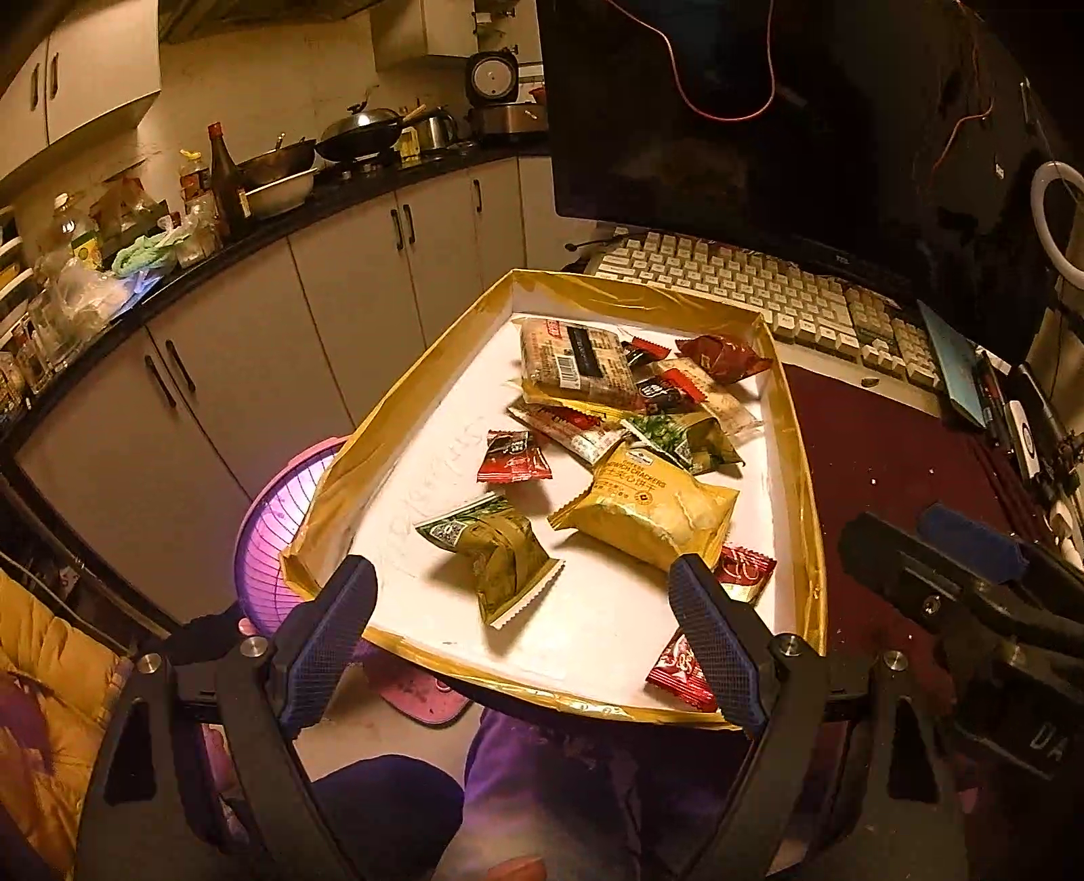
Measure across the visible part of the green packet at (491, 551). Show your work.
True size ≈ 5.2 cm
Edge pixels: (460, 507), (529, 603)
Apparent size = √((529 − 460)² + (603 − 507)²) = 118 px
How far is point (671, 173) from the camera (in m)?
0.374
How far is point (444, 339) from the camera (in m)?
0.269
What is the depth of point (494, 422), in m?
0.267
